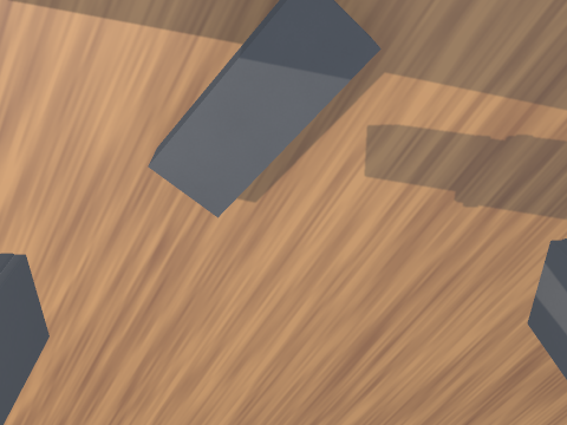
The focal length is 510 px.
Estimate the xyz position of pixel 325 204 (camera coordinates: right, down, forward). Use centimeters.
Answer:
(1.9, -0.4, 23.5)

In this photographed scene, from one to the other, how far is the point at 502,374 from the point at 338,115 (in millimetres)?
184

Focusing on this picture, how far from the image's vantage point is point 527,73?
0.680ft

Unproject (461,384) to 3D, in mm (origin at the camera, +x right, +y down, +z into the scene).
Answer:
(101, 98, 295)

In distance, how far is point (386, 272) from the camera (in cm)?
25.5

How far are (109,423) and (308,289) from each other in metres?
0.15

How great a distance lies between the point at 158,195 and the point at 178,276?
0.151ft

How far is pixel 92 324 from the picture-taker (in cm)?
26.8

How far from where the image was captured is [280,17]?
6.90 inches

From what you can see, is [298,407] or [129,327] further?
[298,407]

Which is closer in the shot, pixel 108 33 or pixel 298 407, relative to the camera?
pixel 108 33

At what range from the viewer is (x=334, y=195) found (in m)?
0.23

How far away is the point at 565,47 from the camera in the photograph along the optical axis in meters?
0.20

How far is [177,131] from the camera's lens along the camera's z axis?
19.5cm

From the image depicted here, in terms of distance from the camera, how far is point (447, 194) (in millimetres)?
234

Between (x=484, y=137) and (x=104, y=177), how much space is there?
16.6 centimetres

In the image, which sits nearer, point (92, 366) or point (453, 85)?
point (453, 85)
